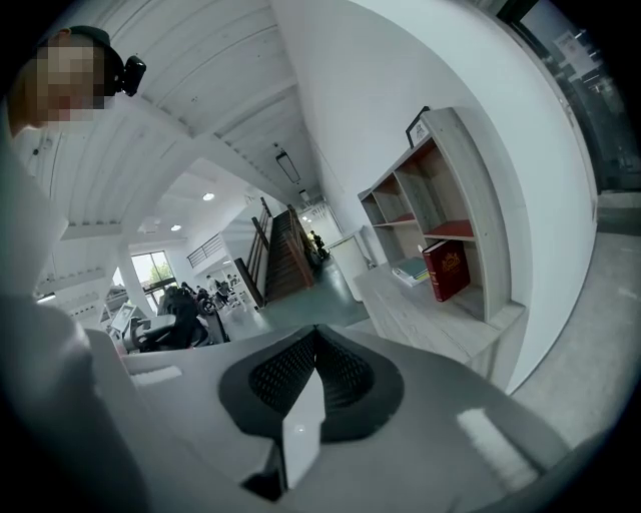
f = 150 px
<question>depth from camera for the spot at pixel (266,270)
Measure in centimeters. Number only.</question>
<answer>440</answer>
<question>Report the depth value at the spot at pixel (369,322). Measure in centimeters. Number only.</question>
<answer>134</answer>
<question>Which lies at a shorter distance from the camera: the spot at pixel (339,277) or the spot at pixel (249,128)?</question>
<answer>spot at pixel (249,128)</answer>
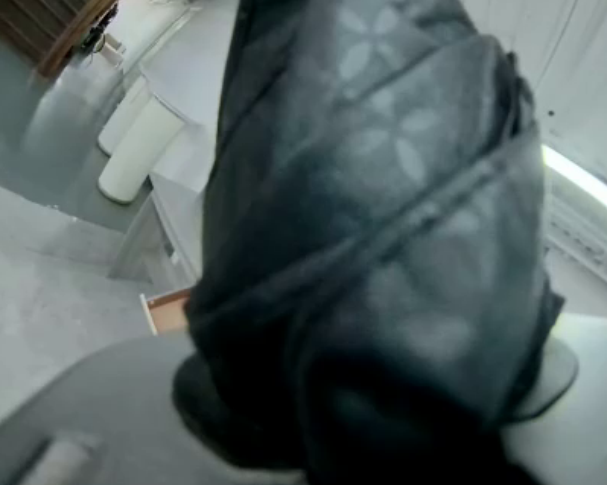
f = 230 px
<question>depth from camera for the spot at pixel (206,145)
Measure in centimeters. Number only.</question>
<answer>172</answer>
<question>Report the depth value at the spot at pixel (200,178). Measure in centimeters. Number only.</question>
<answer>168</answer>
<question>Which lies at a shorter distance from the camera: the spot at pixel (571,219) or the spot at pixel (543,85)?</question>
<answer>spot at pixel (543,85)</answer>
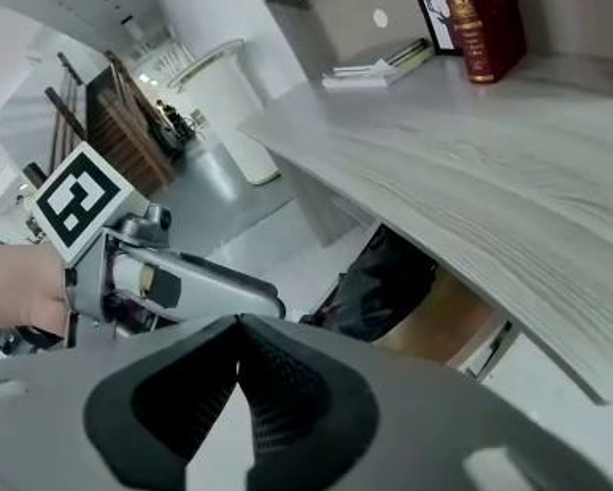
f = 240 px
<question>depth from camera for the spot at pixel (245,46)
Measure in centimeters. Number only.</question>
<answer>127</answer>
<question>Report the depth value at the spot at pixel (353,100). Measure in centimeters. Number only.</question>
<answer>47</answer>
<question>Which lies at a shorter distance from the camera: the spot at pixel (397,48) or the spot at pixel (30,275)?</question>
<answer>spot at pixel (30,275)</answer>
